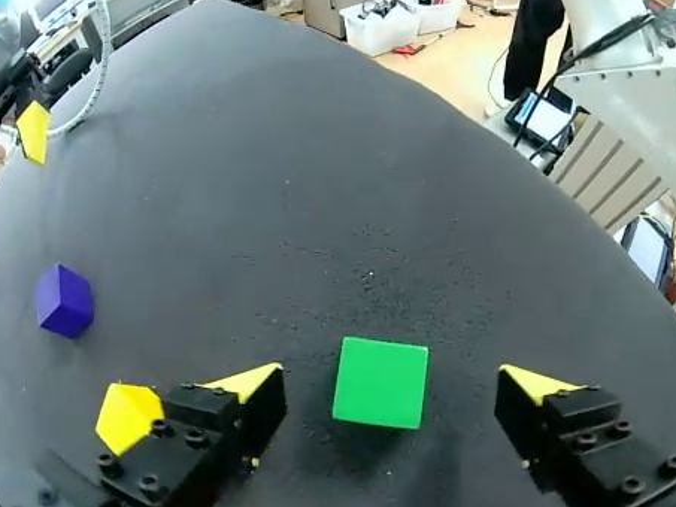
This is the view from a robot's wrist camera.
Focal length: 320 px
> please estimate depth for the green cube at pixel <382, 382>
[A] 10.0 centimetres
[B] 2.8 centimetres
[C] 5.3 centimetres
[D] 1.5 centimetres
A
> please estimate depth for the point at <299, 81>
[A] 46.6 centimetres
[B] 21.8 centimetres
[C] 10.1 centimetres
B
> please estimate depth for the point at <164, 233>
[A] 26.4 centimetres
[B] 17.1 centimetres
B
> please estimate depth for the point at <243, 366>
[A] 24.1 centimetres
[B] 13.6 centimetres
B
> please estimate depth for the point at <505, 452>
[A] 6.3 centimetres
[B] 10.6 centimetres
B
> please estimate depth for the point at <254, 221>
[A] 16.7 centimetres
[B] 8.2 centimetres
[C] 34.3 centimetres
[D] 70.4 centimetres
A
